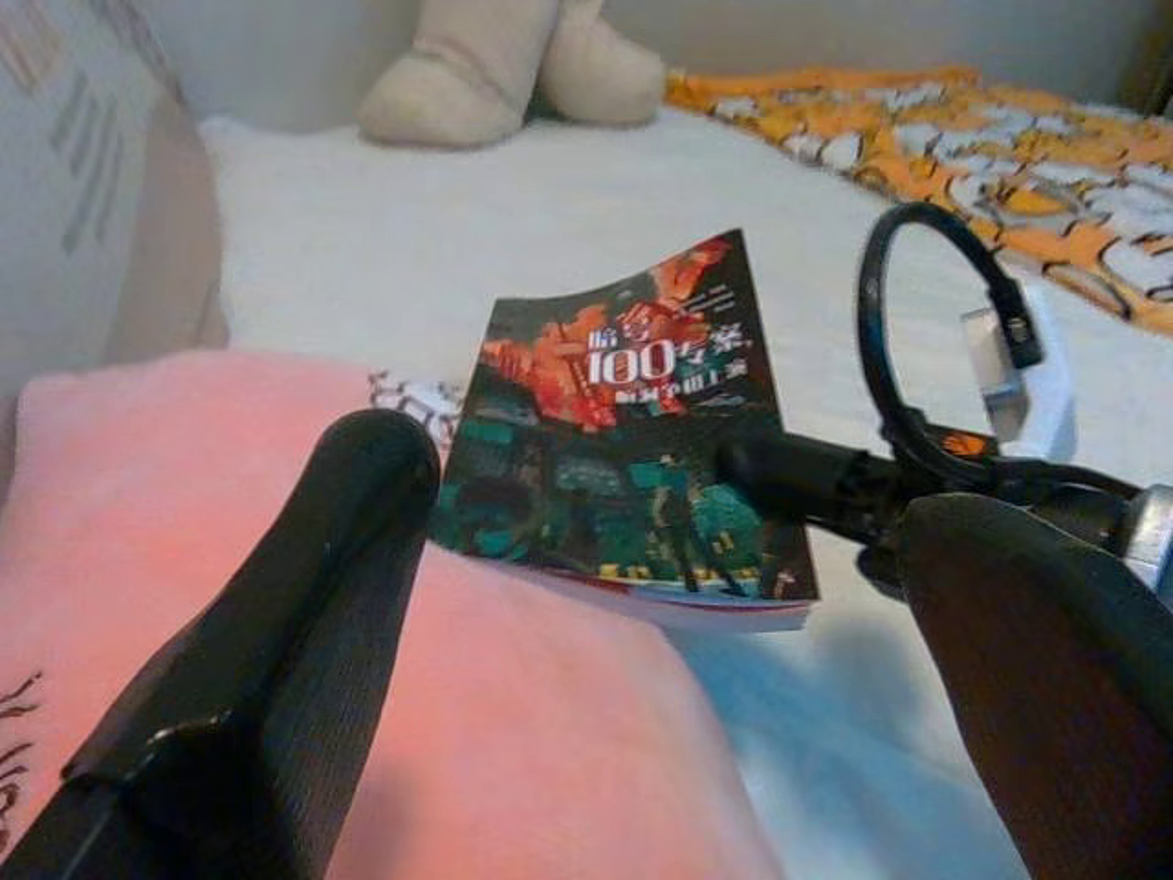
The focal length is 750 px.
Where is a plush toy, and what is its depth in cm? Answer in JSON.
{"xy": [459, 90], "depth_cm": 100.5}
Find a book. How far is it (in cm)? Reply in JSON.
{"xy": [605, 398], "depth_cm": 33.7}
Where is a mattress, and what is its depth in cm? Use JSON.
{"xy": [372, 255], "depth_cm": 72.9}
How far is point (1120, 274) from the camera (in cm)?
73.8
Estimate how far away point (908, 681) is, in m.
0.350
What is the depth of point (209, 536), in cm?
21.6
